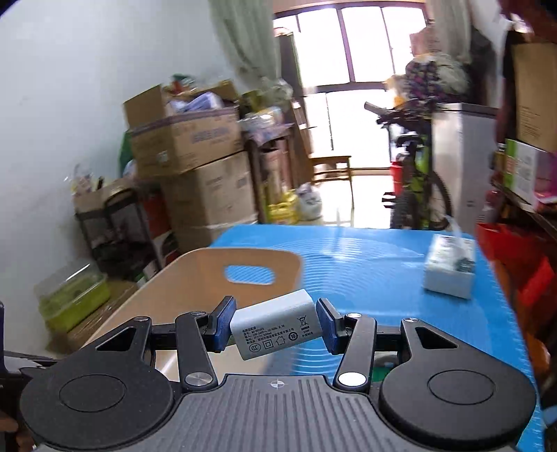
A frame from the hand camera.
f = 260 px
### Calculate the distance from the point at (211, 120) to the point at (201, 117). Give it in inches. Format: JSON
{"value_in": 2.6}

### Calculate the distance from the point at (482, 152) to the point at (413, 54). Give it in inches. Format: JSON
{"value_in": 56.9}

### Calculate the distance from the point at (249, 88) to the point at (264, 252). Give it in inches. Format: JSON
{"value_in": 73.6}

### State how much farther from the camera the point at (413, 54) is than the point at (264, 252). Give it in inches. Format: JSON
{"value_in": 51.1}

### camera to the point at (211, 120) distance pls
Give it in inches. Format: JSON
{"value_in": 39.0}

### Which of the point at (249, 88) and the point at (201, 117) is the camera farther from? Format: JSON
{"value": "point at (249, 88)"}

